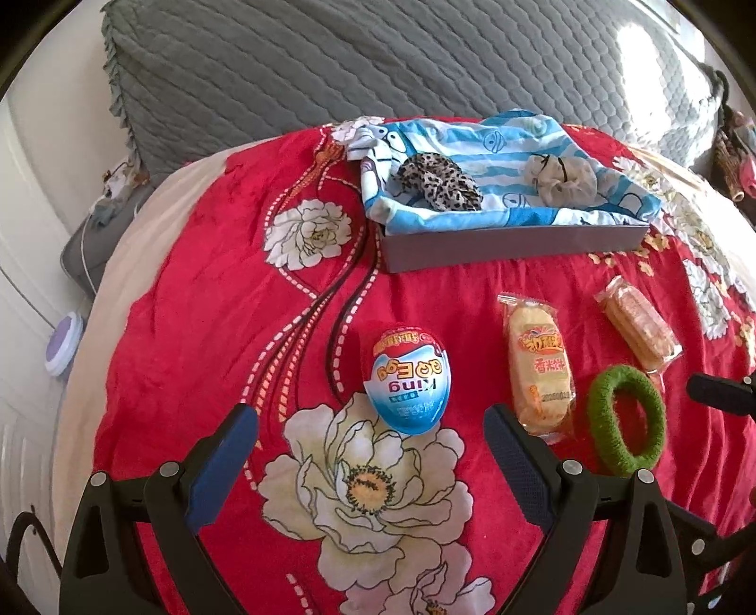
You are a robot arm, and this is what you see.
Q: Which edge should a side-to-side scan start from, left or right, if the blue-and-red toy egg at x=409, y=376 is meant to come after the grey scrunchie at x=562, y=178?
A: Right
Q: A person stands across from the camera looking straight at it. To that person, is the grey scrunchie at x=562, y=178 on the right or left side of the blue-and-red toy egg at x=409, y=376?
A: Left
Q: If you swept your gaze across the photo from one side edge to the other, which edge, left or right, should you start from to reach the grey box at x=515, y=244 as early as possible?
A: Right
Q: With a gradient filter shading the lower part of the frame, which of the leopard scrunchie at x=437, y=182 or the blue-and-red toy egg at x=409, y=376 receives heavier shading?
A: The blue-and-red toy egg
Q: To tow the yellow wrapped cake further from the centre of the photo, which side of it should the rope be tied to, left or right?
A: Right
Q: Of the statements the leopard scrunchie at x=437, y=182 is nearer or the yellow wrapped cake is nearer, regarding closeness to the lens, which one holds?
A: The yellow wrapped cake is nearer
